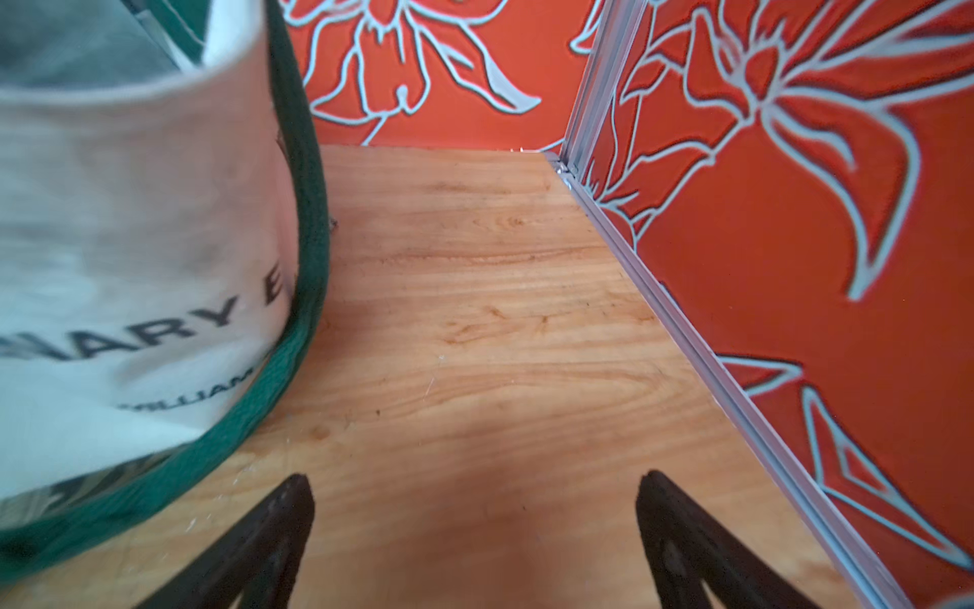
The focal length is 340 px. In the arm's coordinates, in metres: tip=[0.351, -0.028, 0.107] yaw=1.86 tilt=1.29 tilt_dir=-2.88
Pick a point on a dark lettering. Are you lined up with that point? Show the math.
Dark lettering: pixel (153, 328)
Going straight down, the gripper lands at: (457, 570)
Error right in the image: about -0.098 m
Error up in the image: about 0.030 m
Image right, in the arm's axes = (cos(yaw), sin(yaw)) = (cos(1.86), sin(1.86)) = (-0.285, 0.958)
Image up, in the arm's axes = (-sin(yaw), cos(yaw)) = (-0.958, -0.285)
Move = error right * image right + error up * image up = -0.098 * (-0.285, 0.958) + 0.030 * (-0.958, -0.285) = (-0.001, -0.102) m
Target = tip + move = (0.351, -0.028) + (-0.001, -0.102) = (0.350, -0.130) m
Length of the move = sqrt((-0.001)^2 + (-0.102)^2) = 0.102 m
Lined up (within 0.02 m)? 0.102 >= 0.02, so no
